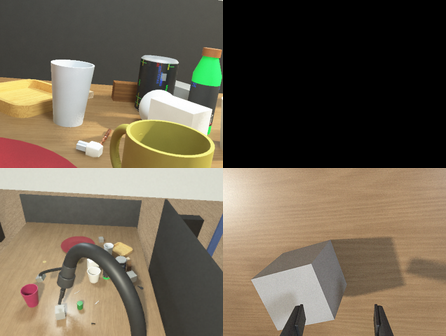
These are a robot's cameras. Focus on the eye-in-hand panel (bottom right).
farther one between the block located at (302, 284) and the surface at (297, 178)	The surface at (297, 178).
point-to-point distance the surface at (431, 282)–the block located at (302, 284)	11.1cm.
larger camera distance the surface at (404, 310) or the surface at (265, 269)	The surface at (404, 310).
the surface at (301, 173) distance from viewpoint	18.3cm.
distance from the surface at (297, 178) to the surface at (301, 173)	0.6cm.
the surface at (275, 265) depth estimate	17.8cm.
